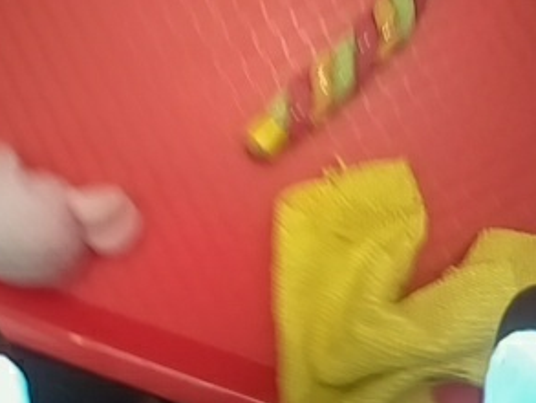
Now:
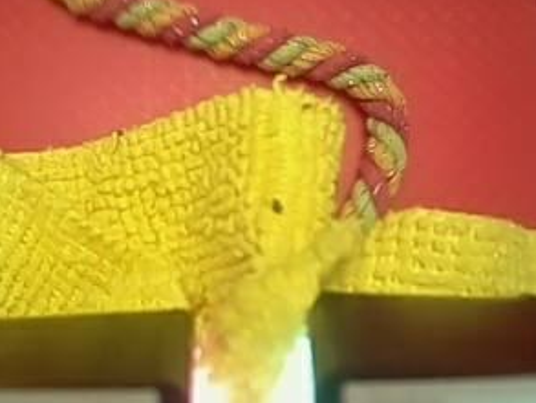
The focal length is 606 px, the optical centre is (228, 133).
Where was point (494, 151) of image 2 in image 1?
[526, 59]
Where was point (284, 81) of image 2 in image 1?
out of view
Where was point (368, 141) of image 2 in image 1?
out of view
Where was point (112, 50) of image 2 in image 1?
out of view
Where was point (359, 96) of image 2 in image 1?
out of view
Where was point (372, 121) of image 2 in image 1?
out of view
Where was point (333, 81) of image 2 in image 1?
out of view
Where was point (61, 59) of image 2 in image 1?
out of view
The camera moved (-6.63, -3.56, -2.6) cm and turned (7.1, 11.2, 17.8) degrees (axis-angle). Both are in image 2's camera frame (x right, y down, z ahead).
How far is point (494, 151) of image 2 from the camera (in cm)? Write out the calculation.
Match in image 1: (526, 59)
Lens distortion: too large to triangulate
Depth by eye ≈ 28.8 cm
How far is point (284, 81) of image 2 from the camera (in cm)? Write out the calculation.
Match in image 1: out of view, so can't triangulate
Depth by eye ≈ 28.8 cm
